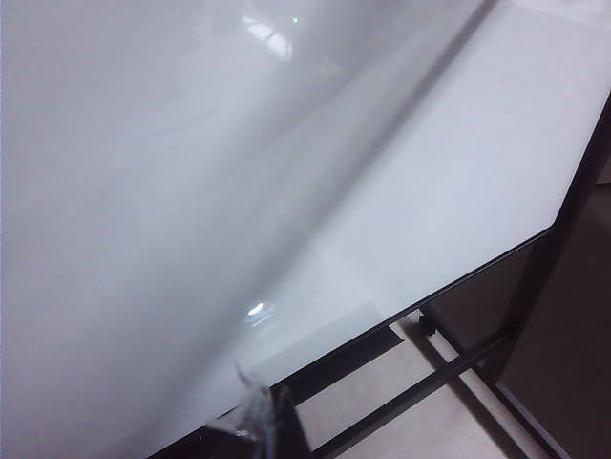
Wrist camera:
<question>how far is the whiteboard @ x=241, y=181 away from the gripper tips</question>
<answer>It measures 24.5 centimeters.</answer>
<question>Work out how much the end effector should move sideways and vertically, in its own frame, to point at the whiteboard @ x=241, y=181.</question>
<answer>It's 4.7 centimeters left and 4.5 centimeters down in the gripper's frame.</answer>
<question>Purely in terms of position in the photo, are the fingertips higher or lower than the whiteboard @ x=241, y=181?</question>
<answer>The fingertips are lower in the photo.</answer>
